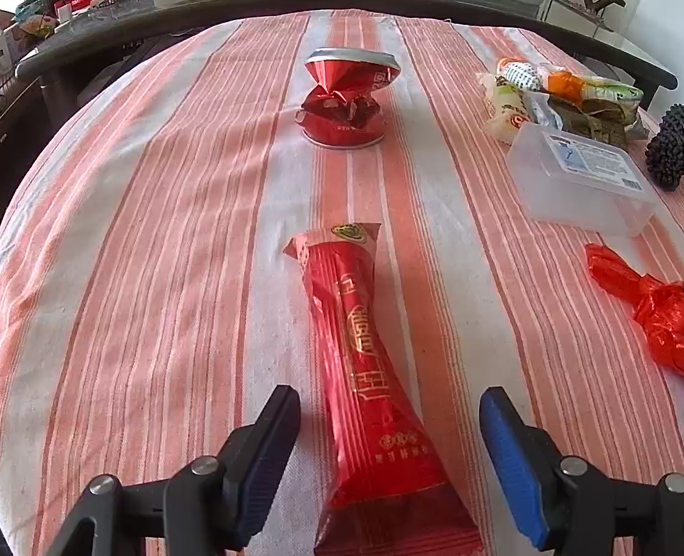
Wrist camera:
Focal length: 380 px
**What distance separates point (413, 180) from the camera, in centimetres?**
20.0

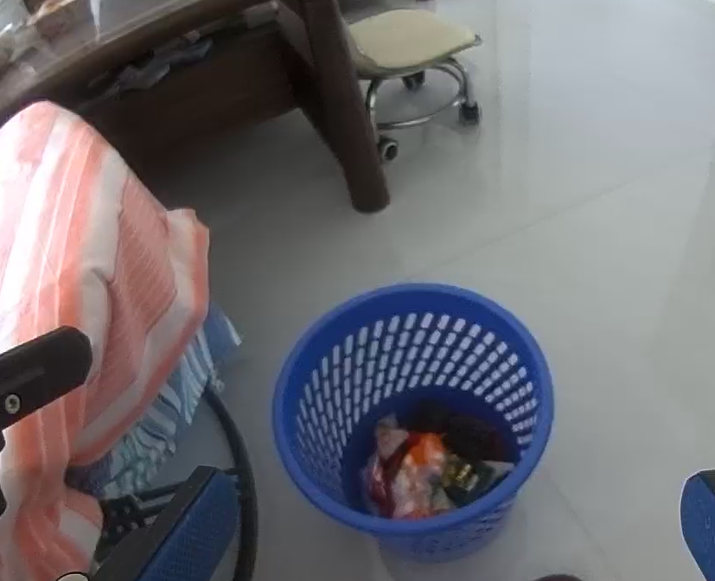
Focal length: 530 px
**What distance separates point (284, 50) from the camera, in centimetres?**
100.6

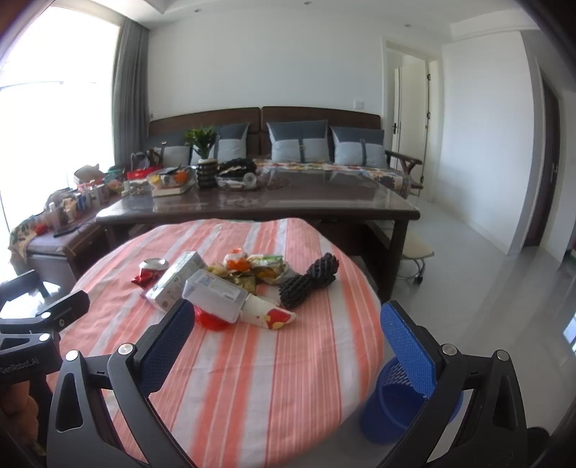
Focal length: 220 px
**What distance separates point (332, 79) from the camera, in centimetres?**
189.6

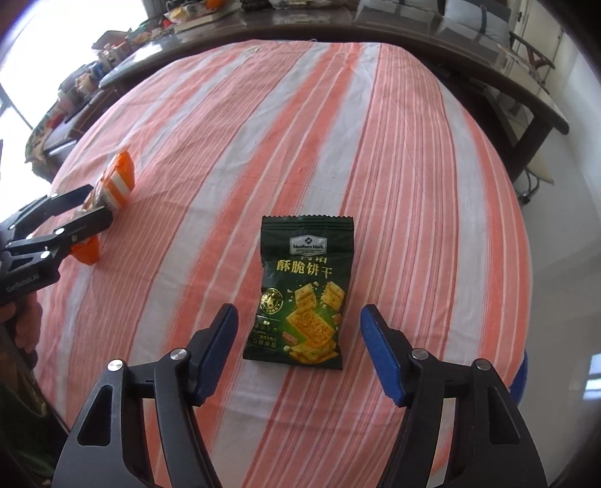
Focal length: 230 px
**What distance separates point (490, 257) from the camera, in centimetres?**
12.1

